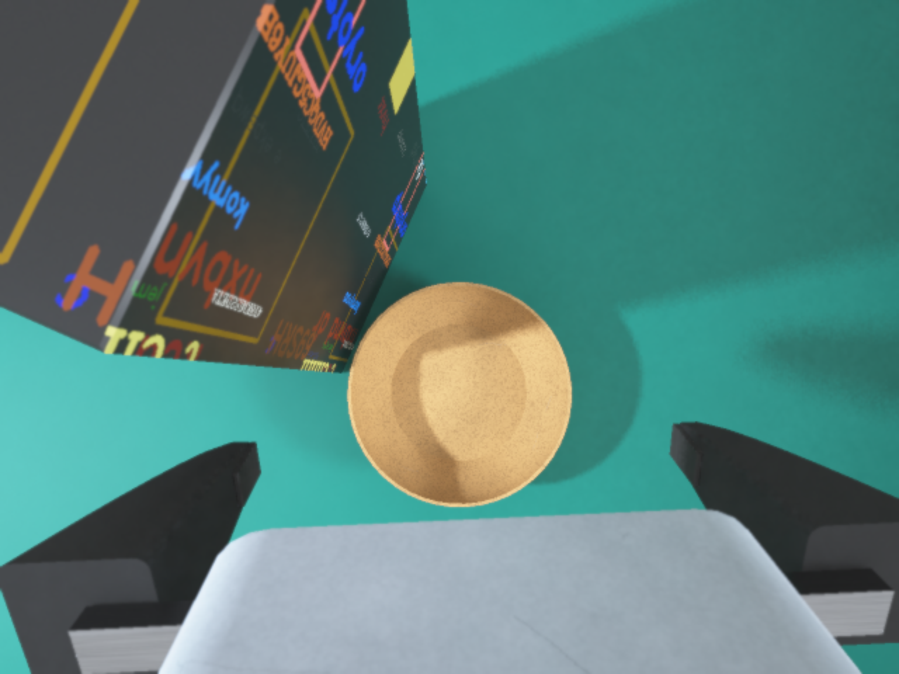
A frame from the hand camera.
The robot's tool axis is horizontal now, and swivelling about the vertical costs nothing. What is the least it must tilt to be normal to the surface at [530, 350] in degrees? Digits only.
41
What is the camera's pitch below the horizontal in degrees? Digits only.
86
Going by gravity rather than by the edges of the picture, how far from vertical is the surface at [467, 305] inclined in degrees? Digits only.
37
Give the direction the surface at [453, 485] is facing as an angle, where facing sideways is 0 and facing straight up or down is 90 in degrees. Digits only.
35
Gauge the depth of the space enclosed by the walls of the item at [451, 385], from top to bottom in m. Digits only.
0.024
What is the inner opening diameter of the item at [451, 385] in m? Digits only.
0.093
